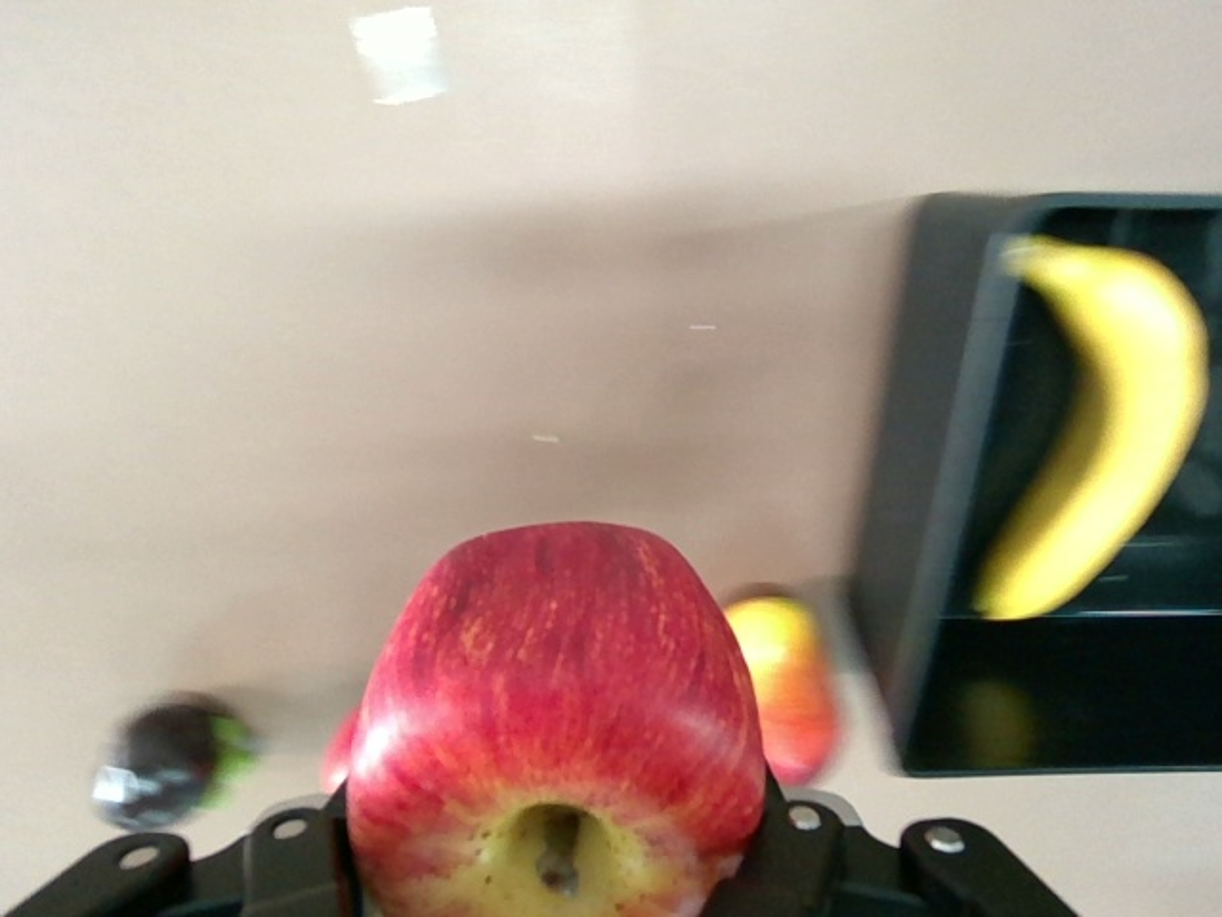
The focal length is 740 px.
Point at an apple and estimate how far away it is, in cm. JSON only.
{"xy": [558, 746], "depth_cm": 9.7}
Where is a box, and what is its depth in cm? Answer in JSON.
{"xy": [1104, 682], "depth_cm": 36.9}
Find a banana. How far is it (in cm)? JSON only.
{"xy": [1131, 323], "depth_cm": 30.2}
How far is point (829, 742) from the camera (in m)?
0.373
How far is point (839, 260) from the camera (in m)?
0.321
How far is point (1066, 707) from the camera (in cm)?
35.3
